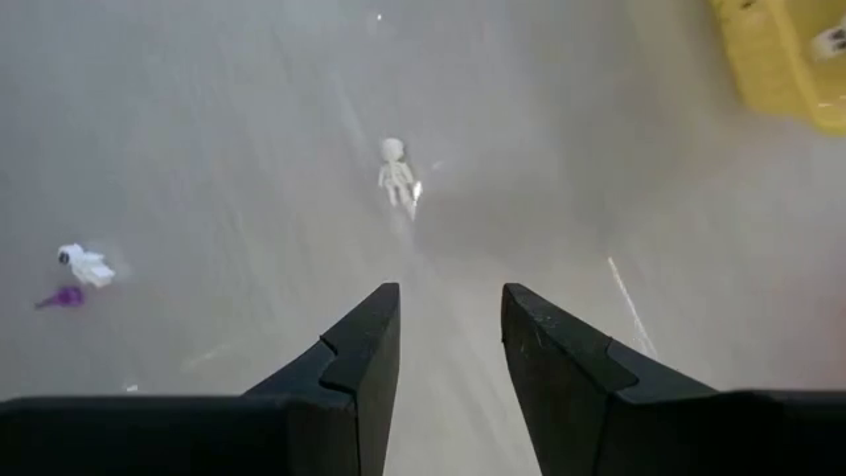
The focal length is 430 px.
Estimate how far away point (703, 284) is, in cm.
20.8
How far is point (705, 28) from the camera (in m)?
0.193
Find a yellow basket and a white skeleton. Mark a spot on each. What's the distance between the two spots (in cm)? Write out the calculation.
Yellow basket: at (791, 85), depth ≈ 14.7 cm
White skeleton: at (398, 183), depth ≈ 22.2 cm
Difference across the image ≈ 14.2 cm
Depth difference = 22.2 - 14.7 = 7.5 cm
Total distance = √(difference across the image² + depth difference²) = √(14.2² + 7.5²) = 16.1 cm
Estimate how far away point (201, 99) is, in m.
0.244
